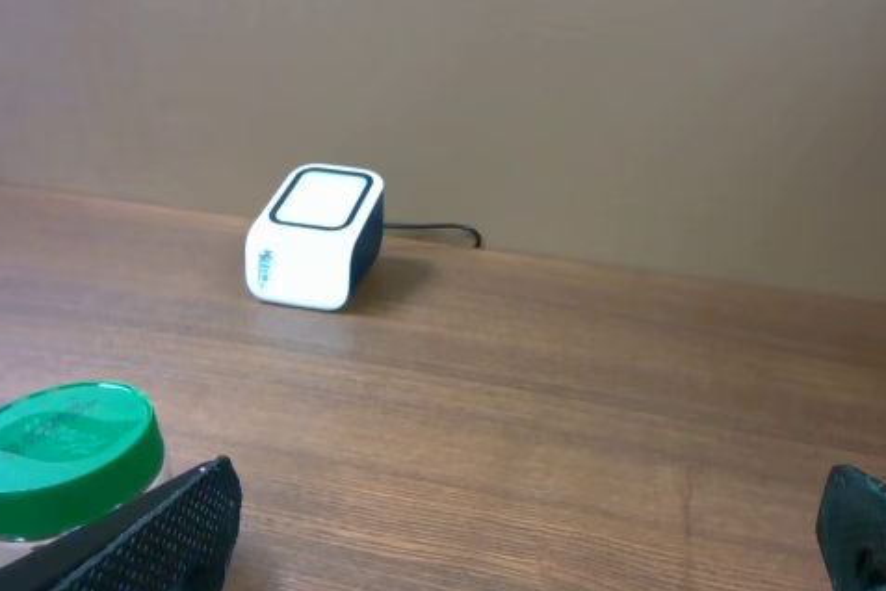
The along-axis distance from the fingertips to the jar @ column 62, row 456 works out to 10.1 cm.
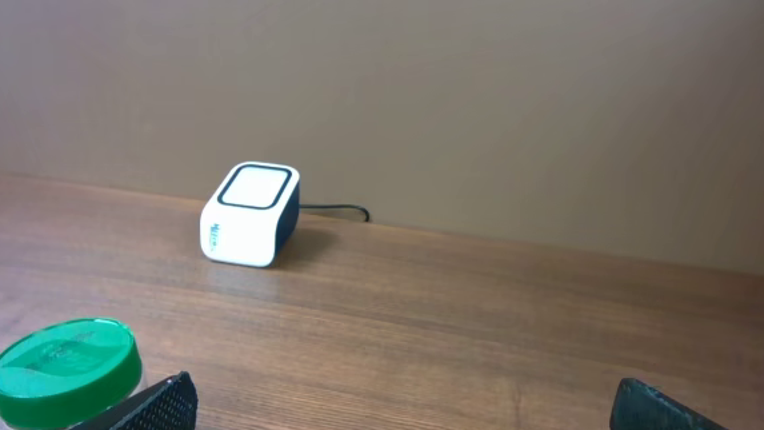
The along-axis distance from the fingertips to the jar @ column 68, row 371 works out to 10.1 cm.
